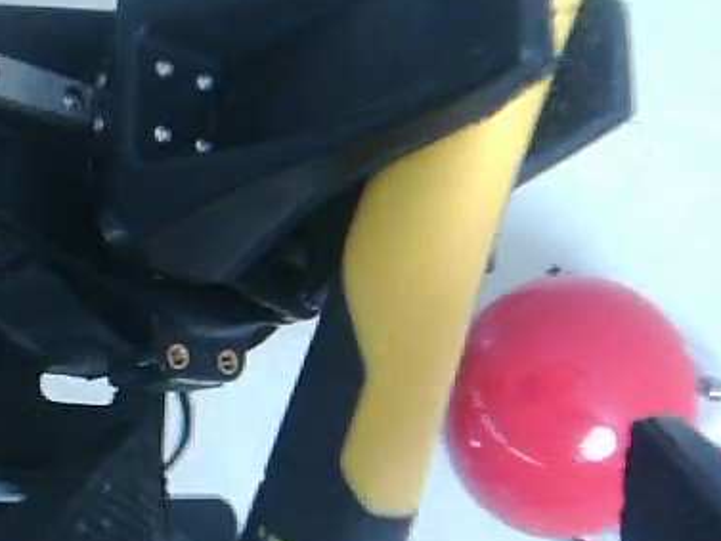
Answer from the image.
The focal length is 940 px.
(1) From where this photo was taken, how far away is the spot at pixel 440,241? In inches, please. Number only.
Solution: 5.3
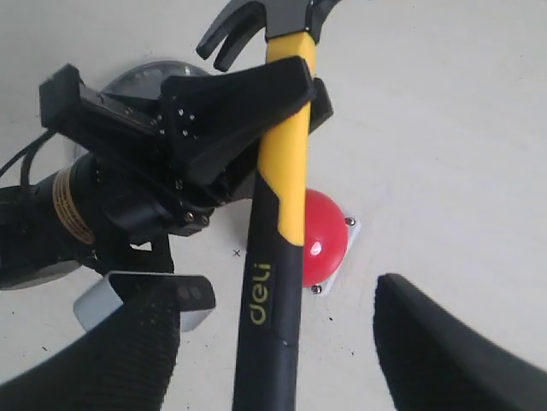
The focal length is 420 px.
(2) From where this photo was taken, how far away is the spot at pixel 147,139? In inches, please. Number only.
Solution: 7.8
